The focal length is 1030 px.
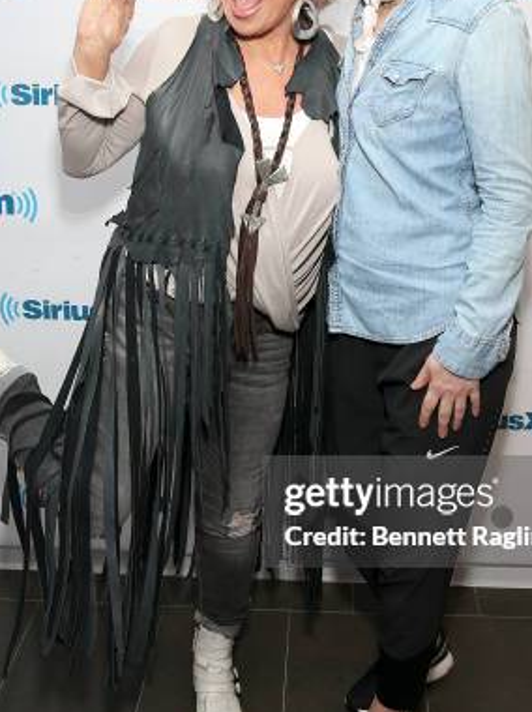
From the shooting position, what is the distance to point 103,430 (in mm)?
1769

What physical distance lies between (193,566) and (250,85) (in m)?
0.93

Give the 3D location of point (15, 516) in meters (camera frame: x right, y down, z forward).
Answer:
(-0.47, 0.30, 1.96)

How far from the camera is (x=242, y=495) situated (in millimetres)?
1858

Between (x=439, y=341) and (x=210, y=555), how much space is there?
0.65 metres

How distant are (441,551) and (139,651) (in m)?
0.60

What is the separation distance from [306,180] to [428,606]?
72 centimetres

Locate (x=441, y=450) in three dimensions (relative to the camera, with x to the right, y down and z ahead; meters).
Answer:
(0.27, 0.15, 1.60)

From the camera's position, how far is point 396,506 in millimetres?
1718

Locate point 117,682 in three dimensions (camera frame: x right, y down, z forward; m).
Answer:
(-0.27, 0.60, 1.92)

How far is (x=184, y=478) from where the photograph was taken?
1.84 meters

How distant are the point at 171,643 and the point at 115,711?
23 cm

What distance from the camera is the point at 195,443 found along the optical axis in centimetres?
174

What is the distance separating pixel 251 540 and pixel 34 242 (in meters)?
0.77

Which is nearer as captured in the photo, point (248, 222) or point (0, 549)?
point (248, 222)

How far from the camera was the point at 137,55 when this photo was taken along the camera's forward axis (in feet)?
5.40

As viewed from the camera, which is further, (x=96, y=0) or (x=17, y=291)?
(x=17, y=291)

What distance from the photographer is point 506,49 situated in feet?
4.49

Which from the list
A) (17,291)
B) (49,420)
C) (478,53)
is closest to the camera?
(478,53)

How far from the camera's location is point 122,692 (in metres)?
2.05

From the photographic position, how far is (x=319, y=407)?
1794mm

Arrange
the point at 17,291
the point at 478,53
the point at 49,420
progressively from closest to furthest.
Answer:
the point at 478,53 → the point at 49,420 → the point at 17,291

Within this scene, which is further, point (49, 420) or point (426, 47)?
point (49, 420)
